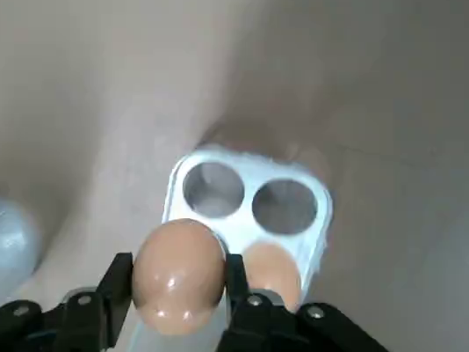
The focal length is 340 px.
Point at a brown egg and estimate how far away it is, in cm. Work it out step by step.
Position in the image: (177, 274)
Opposite edges: (178, 220), (178, 333)
Span in the image = 333 − 220 = 113 px
Actual span ≈ 4.7 cm
Depth = focal length × actual span / span in the image = 340 × 4.7 / 113 = 14.1 cm
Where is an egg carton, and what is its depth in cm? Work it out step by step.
Position in the image: (250, 198)
Opposite edges: (178, 162), (325, 245)
Span in the image = √((325 − 178)² + (245 − 162)²) = 169 px
Actual span ≈ 10.8 cm
Depth = focal length × actual span / span in the image = 340 × 10.8 / 169 = 21.7 cm
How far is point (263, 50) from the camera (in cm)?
22.7
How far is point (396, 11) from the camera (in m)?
0.210
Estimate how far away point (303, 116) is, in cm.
23.2
